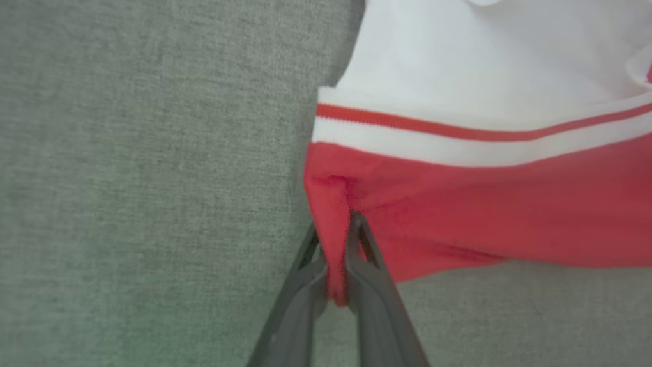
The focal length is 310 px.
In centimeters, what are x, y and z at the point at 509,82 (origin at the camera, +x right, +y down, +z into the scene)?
(7.8, -4.3, 13.4)

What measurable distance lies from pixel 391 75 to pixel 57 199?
0.115 meters

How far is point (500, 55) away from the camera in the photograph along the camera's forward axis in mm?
135

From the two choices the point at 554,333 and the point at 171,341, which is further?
the point at 554,333

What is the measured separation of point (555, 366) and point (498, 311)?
0.044 metres

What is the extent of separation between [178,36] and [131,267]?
0.255 feet

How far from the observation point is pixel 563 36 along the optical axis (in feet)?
0.451

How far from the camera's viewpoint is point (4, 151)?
0.091m

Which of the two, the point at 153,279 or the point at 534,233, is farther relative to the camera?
the point at 534,233

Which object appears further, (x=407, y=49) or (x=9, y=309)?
(x=407, y=49)

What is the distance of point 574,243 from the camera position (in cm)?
13.5

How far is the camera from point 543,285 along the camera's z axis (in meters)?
0.131

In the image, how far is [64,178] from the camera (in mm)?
94

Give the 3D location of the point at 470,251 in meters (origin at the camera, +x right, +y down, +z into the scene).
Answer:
(0.060, 0.028, 0.124)

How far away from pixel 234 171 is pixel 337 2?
0.260 feet

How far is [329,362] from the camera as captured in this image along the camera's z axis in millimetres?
104

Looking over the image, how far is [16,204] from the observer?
0.294 ft

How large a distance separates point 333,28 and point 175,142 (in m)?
0.073

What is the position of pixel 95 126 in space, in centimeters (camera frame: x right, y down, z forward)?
(-7.2, -1.8, 9.8)

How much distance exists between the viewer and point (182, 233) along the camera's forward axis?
0.326 feet

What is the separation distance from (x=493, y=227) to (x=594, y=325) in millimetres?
78
